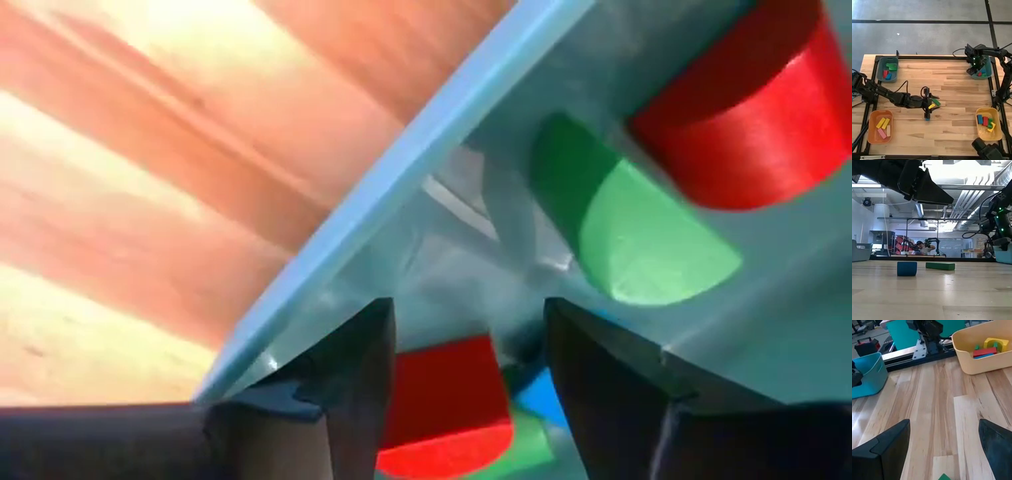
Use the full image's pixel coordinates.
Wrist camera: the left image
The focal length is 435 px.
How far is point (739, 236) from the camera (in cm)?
12.7
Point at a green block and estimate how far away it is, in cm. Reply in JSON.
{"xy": [626, 233], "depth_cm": 8.5}
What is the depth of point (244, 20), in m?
0.083
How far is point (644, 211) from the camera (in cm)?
8.3
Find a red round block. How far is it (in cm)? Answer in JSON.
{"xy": [745, 120], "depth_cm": 8.5}
